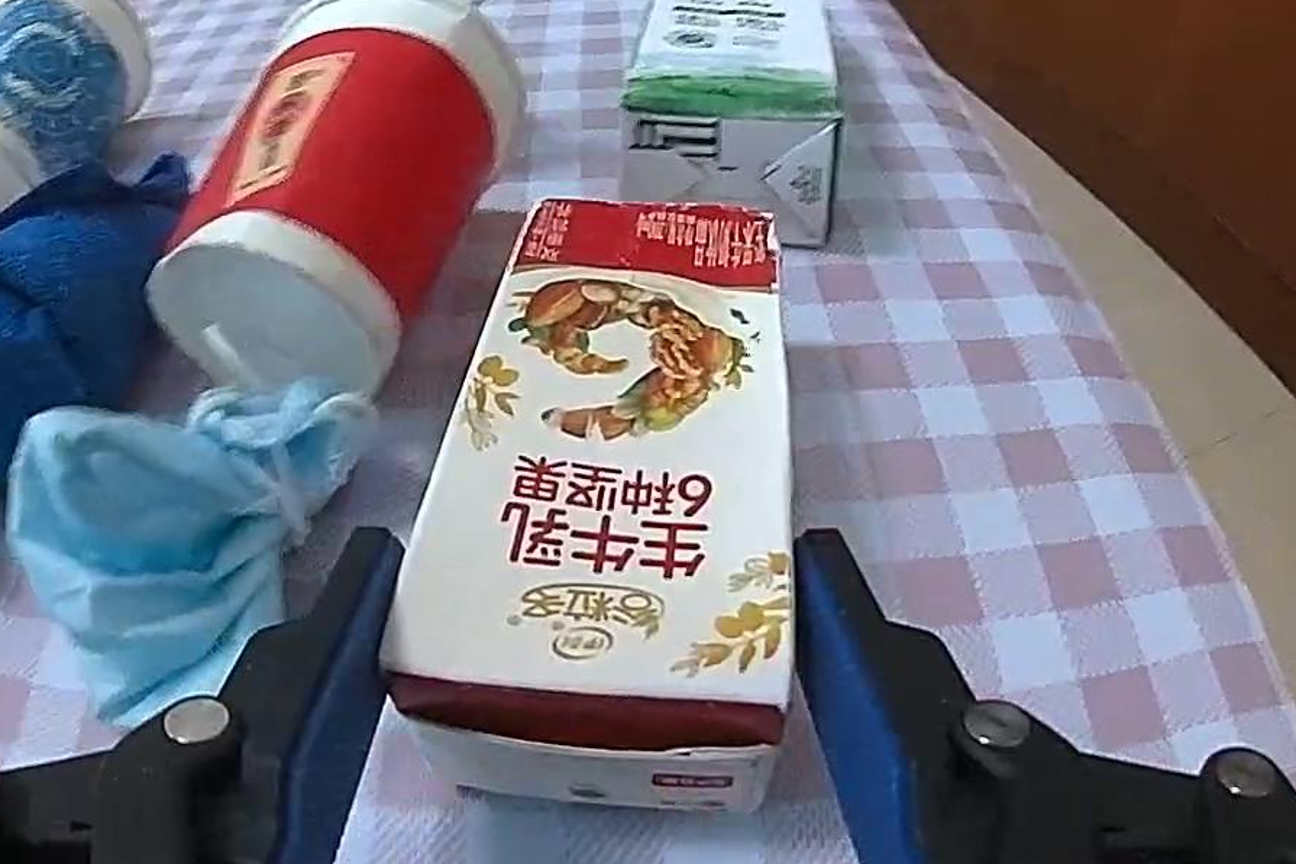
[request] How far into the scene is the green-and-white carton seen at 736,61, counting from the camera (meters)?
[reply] 0.213 meters.
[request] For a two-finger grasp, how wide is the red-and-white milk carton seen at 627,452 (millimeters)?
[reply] 49 millimeters.
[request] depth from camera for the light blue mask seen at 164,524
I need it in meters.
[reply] 0.124 meters.
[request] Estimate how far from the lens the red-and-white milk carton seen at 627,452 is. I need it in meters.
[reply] 0.121 meters.
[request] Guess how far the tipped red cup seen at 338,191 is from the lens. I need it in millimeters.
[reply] 159 millimeters.
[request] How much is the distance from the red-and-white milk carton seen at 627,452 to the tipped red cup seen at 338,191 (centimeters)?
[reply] 7.6 centimeters.
